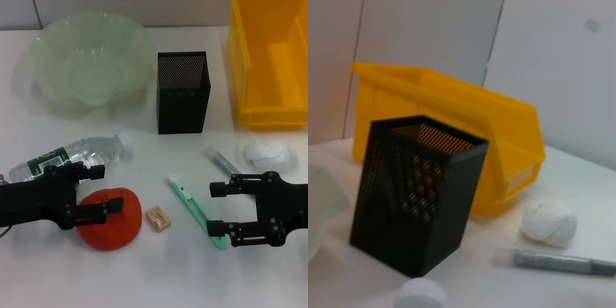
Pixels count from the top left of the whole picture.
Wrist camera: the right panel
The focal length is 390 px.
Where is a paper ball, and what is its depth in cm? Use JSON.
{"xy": [550, 222], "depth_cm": 40.0}
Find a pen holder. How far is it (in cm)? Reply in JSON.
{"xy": [414, 193], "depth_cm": 29.4}
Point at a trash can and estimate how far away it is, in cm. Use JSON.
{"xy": [453, 109], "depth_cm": 41.2}
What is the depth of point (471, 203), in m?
0.35
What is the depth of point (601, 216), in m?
0.54
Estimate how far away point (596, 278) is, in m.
0.38
